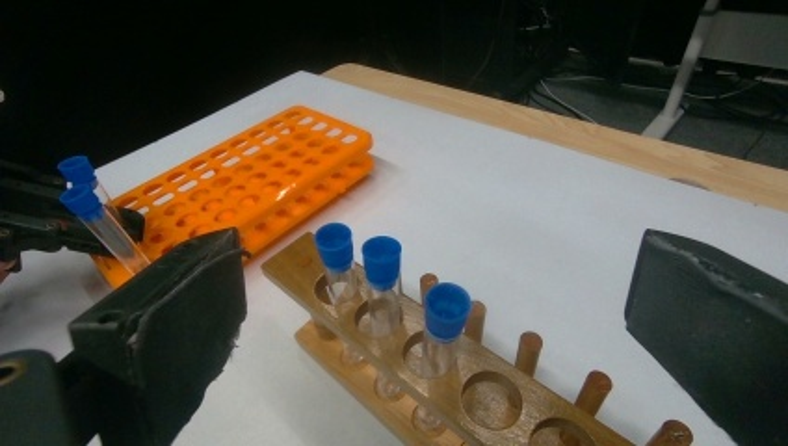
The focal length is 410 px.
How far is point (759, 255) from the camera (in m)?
0.293
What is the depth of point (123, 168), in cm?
48.5
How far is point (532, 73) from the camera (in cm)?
177.5
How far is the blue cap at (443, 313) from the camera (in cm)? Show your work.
Actual size ≈ 1.9 cm
Edges: (436, 336), (453, 285)
Size in the image = sqrt((453 - 436)^2 + (336 - 285)^2) = 54 px
Distance from the camera = focal length * actual size / size in the image = 410 * 1.9 / 54 = 14.4 cm
